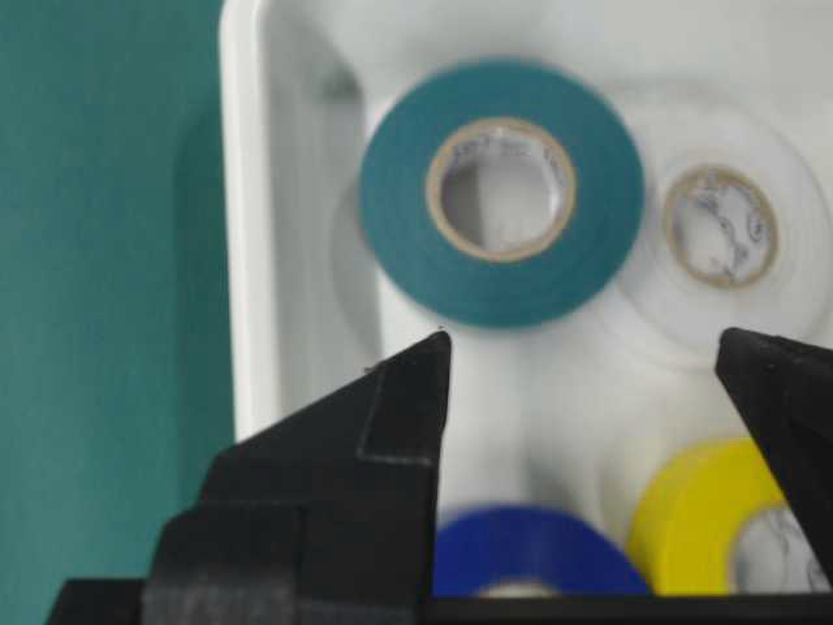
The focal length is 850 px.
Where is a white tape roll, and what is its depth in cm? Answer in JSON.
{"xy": [733, 250], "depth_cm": 25.1}
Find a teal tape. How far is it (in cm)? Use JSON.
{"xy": [470, 289], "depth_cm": 21.6}
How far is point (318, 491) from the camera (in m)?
0.09
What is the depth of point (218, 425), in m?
0.22
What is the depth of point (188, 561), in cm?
8.3
